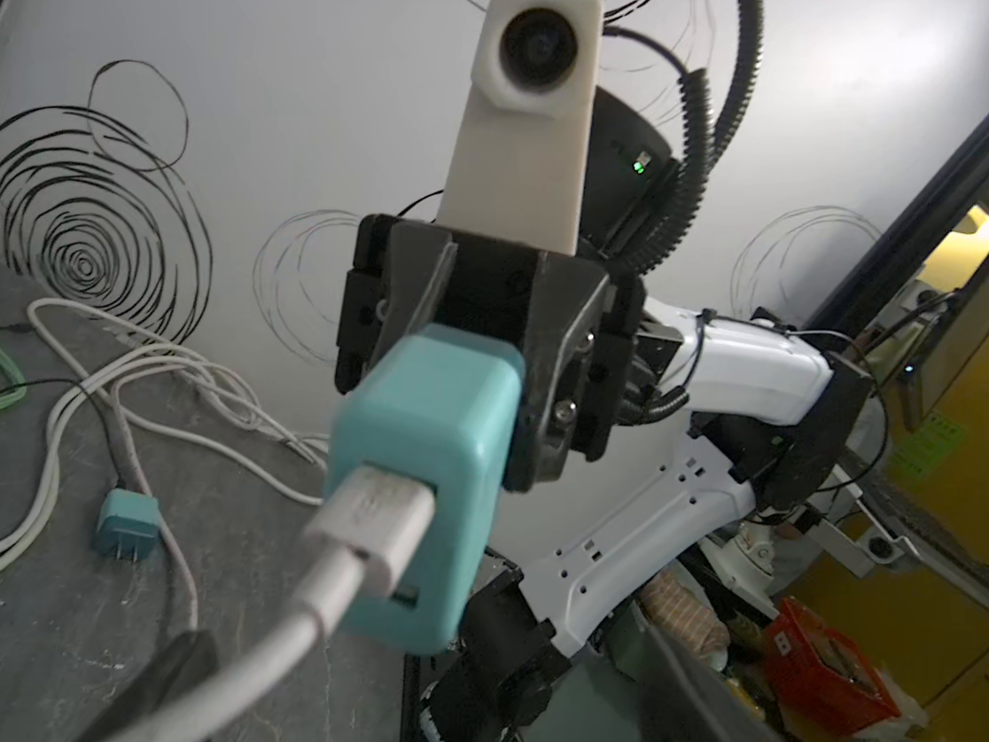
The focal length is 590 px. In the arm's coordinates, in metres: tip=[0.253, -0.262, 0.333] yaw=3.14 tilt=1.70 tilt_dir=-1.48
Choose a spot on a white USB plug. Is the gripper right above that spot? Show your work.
White USB plug: at (370, 520)
Where the gripper would land: (423, 659)
Gap right in the image ≈ -0.022 m
Gap up in the image ≈ -0.006 m (measured in the arm's xy plane; from this camera angle, the point appears above the landing spot)
Image right, in the arm's axes = (cos(yaw), sin(yaw)) = (cos(3.14), sin(3.14)) = (-1.000, 0.002)
Image up, in the arm's axes = (-sin(yaw), cos(yaw)) = (-0.002, -1.000)
Move = gap right × image right + gap up × image up = -0.022 × (-1.000, 0.002) + (-0.006) × (-0.002, -1.000) = (0.022, 0.006) m
Goal = tip + move = (0.253, -0.262) + (0.022, 0.006) = (0.275, -0.256) m
Distance to move = √(0.022² + 0.006²) = 0.023 m
Lined up (within 0.02 m)? 0.023 ≥ 0.02, so no
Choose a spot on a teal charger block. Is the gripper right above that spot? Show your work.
Teal charger block: at (424, 468)
Where the gripper would land: (423, 659)
Gap right in the image ≈ -0.016 m
Gap up in the image ≈ 0.004 m
Image right, in the arm's axes = (cos(yaw), sin(yaw)) = (cos(3.14), sin(3.14)) = (-1.000, 0.002)
Image up, in the arm's axes = (-sin(yaw), cos(yaw)) = (-0.002, -1.000)
Move = gap right × image right + gap up × image up = -0.016 × (-1.000, 0.002) + 0.004 × (-0.002, -1.000) = (0.016, -0.004) m
Goal = tip + move = (0.253, -0.262) + (0.016, -0.004) = (0.269, -0.266) m
Distance to move = √(0.016² + (-0.004)²) = 0.016 m
Lined up (within 0.02 m)? 0.016 < 0.02, so yes
